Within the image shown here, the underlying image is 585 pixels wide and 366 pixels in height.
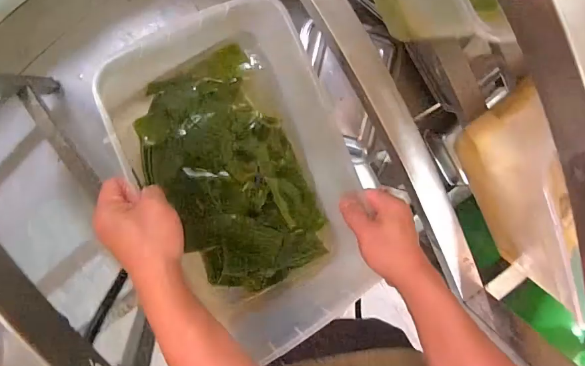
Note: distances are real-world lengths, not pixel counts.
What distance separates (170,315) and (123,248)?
0.073 metres

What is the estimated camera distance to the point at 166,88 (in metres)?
0.505

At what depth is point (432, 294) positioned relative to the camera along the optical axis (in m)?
0.374

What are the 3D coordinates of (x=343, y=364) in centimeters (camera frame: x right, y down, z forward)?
(7.1, 24.3, 51.4)

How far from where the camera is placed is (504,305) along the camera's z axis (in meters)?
0.515

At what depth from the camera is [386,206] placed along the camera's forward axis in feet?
1.407

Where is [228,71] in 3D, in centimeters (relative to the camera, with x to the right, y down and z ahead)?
(-8.1, -14.5, 51.7)

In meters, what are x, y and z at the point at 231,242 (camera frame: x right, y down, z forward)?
(-0.084, 0.082, 0.562)

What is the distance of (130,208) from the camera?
1.163ft

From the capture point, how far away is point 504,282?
51.4 centimetres

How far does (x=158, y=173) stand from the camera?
527 mm

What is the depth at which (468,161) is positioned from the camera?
462 mm

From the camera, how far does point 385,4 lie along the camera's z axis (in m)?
0.402
